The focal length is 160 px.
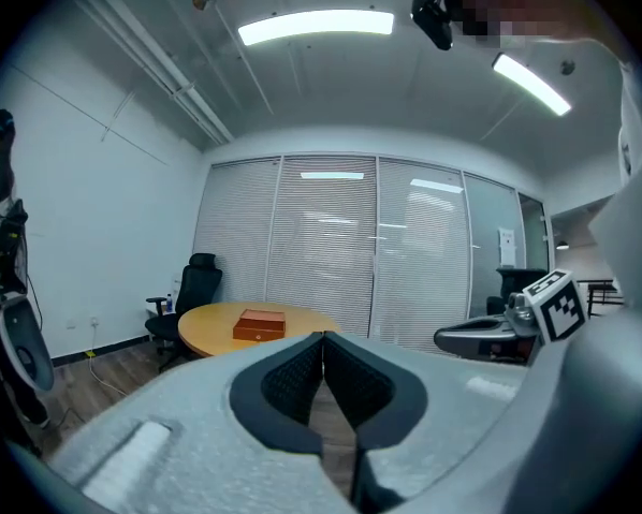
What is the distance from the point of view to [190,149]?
1.722 m

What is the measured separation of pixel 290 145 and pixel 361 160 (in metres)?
0.905

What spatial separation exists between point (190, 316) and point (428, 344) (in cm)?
214.8

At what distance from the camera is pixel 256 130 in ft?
6.131

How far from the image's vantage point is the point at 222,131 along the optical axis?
170.2 centimetres

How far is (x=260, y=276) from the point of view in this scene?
5.617ft

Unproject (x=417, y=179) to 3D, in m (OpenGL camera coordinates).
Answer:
(1.105, 0.895, -1.590)

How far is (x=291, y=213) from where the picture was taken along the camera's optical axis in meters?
1.714

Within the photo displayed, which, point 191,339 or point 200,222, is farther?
point 200,222

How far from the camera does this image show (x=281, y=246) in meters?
1.697

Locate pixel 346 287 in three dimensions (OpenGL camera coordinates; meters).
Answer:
(0.251, -0.302, -1.593)

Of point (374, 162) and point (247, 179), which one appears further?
point (247, 179)

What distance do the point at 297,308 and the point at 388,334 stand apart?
956 mm

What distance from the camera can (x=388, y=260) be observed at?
1.564 meters

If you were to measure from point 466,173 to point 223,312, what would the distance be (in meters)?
2.973

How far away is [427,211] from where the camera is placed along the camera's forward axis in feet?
5.089

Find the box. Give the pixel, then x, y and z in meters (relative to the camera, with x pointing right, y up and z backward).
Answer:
(261,325), at (-0.329, -0.379, -0.832)

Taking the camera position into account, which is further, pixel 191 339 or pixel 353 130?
pixel 353 130
